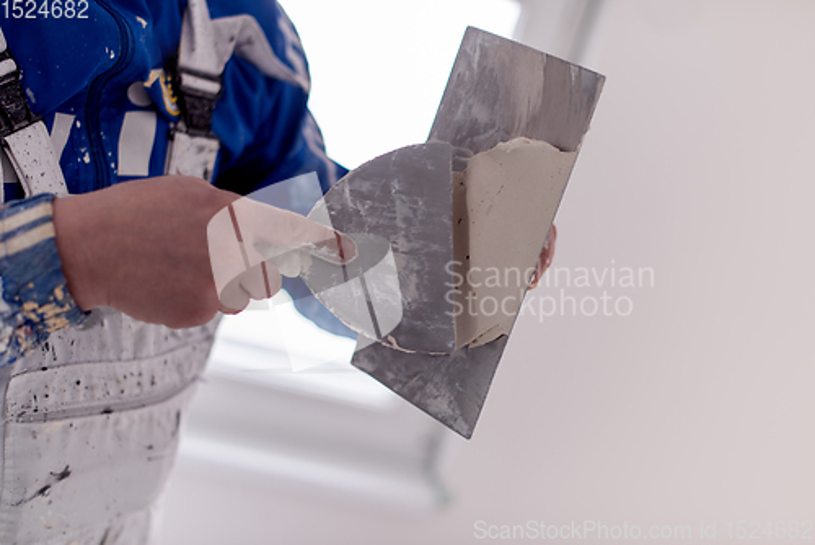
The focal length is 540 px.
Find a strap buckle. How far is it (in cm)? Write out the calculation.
Position in the image: (198, 98)
Edges: (194, 70), (201, 134)
Span in the image = sqrt((201 - 194)**2 + (134 - 70)**2) = 64 px
Real span ~ 5.3 cm
Depth = focal length * real span / span in the image = 540 * 5.3 / 64 = 44.7 cm
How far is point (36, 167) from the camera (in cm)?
37.4
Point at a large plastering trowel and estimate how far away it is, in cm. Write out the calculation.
Position in the image: (458, 224)
Edges: (390, 387), (530, 51)
Span in the image = sqrt((530 - 390)**2 + (387 - 51)**2) = 364 px
Real span ~ 25.5 cm
Depth = focal length * real span / span in the image = 540 * 25.5 / 364 = 37.8 cm
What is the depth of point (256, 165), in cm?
56.5
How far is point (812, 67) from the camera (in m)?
0.640
